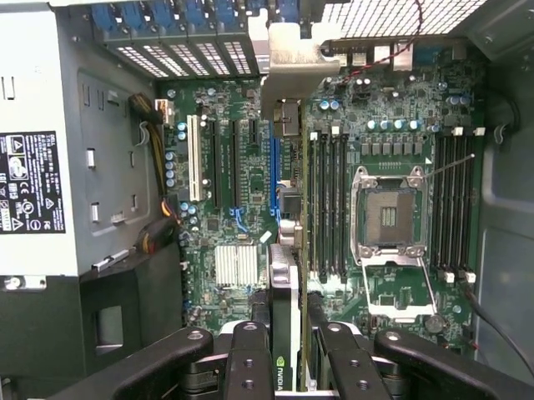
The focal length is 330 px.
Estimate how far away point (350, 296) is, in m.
0.347
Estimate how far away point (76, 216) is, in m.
0.211
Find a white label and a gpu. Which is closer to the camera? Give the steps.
White label: pixel (29, 184), depth ~ 20.6 cm
Gpu: pixel (284, 308), depth ~ 13.0 cm
Compare the depths: 13.0 < 20.6
Answer: gpu
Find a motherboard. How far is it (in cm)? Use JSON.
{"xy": [241, 174], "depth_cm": 34.1}
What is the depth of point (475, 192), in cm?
32.7
